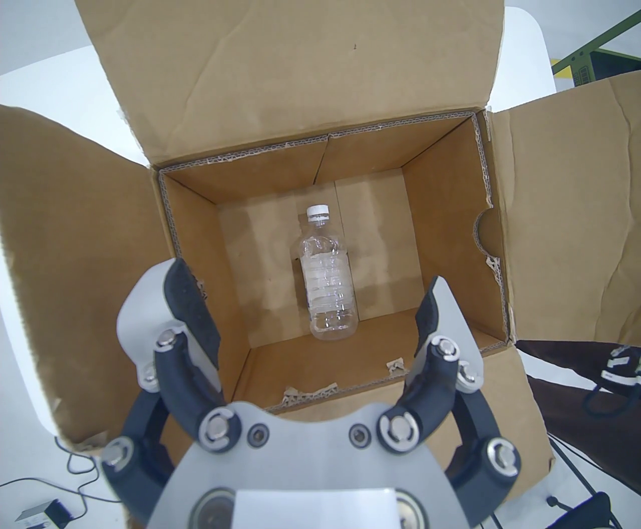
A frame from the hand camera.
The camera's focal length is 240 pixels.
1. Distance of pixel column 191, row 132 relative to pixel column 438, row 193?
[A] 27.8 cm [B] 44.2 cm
A
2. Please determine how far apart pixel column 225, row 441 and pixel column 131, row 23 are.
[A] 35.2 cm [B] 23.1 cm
B
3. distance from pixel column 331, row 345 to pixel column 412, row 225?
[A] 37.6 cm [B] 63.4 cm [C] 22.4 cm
C
